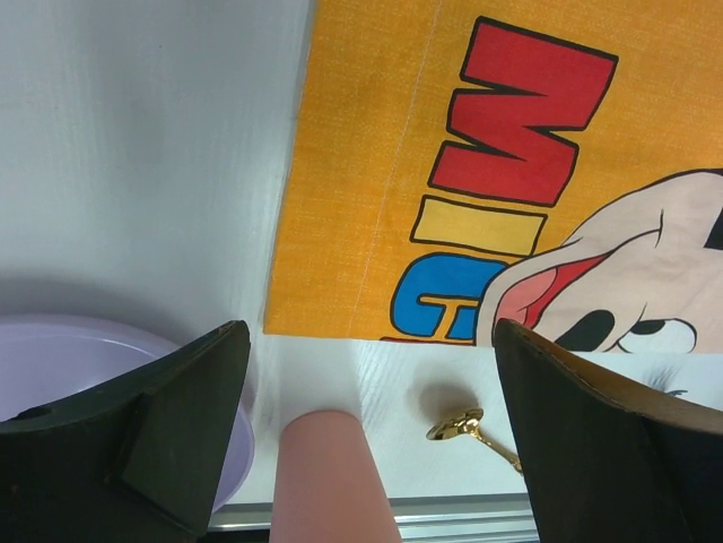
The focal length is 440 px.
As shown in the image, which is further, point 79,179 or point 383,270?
point 383,270

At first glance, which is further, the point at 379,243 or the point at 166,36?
the point at 379,243

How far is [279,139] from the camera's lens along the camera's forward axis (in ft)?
0.634

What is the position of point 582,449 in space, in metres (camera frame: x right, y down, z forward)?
(0.043, 0.035, 0.087)

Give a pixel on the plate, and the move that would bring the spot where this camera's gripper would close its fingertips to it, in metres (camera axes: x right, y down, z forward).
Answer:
[67,362], offset (-0.165, 0.030, 0.090)

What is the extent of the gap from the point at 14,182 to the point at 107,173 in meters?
0.037

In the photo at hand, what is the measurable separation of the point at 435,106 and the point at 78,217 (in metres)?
0.168

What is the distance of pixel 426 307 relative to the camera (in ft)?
0.859

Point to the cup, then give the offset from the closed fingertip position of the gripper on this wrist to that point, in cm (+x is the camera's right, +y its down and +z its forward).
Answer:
(327, 475), offset (-2.4, 9.8, 10.3)

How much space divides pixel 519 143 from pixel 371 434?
0.742 ft

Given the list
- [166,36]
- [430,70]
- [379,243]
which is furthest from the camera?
[379,243]

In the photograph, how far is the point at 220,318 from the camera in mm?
242

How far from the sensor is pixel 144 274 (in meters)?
0.218

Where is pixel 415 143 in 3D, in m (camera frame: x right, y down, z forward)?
(0.022, -0.060, 0.204)

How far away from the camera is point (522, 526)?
46.6 cm

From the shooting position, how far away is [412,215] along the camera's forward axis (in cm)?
22.5

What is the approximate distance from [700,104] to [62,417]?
11.12 inches

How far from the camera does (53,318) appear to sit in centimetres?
21.1

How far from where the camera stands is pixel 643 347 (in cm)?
32.4
